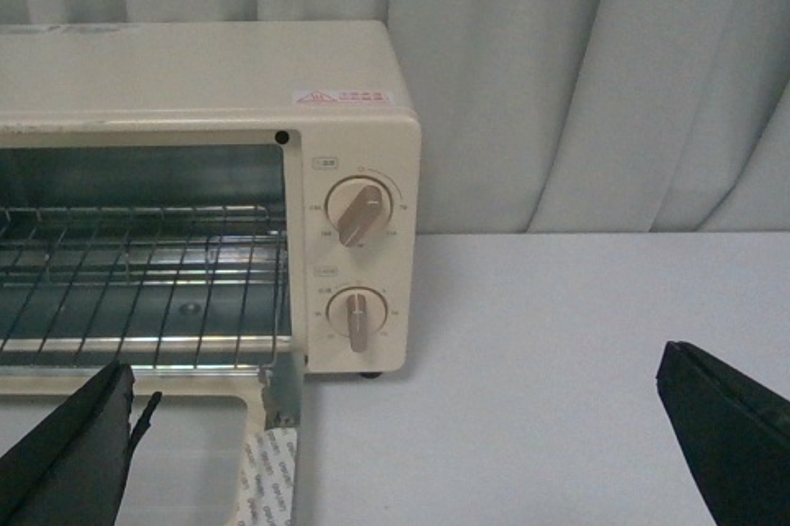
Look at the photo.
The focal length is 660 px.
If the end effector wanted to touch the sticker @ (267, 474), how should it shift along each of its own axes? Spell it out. Left four centimetres / down twenty-three centimetres / forward sixteen centimetres.
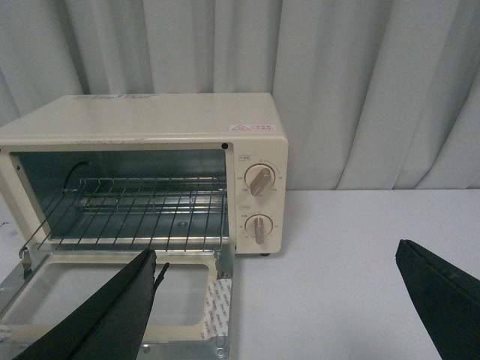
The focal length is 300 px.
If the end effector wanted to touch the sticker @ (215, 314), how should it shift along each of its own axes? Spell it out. Left four centimetres / down twenty-three centimetres / forward fourteen centimetres.
